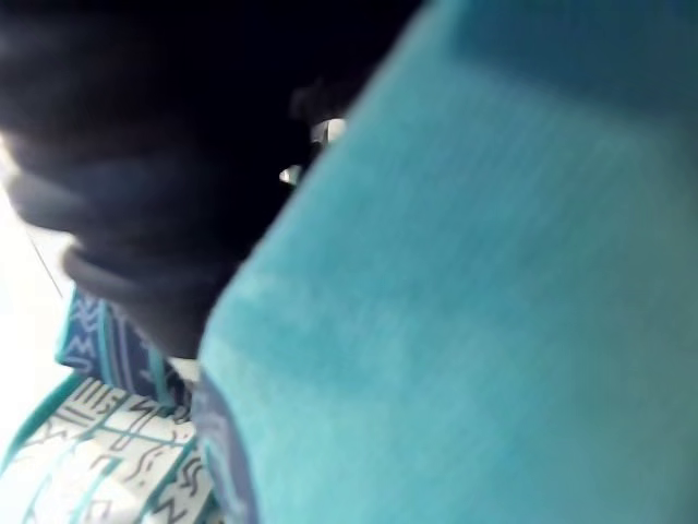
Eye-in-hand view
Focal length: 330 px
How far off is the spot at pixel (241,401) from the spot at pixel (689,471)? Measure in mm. 66 millimeters
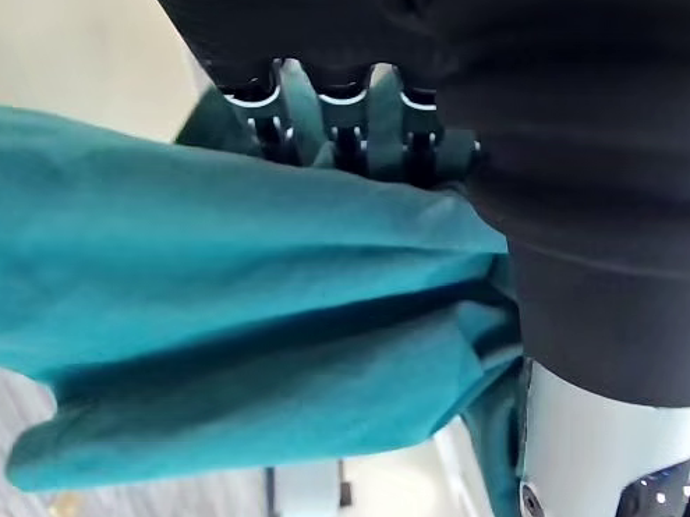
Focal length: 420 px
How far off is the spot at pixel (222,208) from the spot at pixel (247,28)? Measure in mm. 36 millimeters
